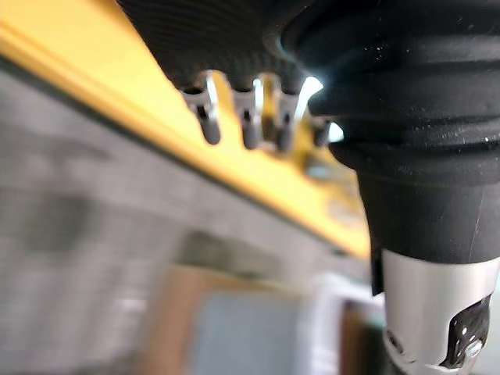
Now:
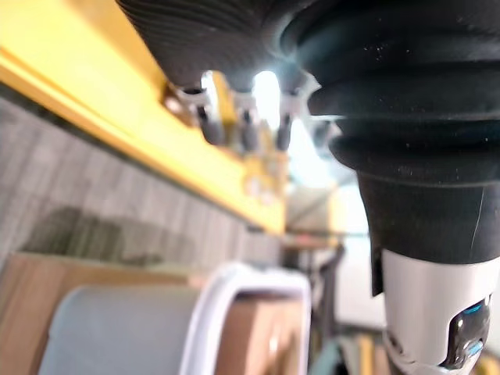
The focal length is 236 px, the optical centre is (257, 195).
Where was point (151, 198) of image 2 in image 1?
[250, 224]
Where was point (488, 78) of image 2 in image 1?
on the gripper
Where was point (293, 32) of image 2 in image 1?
on the gripper
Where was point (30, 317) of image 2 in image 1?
[183, 311]
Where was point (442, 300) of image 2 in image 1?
on the gripper
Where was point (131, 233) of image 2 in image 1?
[236, 254]
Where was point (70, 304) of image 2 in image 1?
[210, 303]
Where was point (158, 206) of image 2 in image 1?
[254, 231]
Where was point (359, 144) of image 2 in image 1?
on the gripper
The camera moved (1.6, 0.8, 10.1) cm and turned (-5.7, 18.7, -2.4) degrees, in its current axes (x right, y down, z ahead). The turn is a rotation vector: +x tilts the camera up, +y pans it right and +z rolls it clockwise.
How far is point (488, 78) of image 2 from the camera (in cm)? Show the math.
Match in image 1: it moves with the camera, so can't triangulate
Depth ≈ 4.5 cm
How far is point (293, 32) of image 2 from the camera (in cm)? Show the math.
Match in image 1: it moves with the camera, so can't triangulate
Depth ≈ 6.5 cm
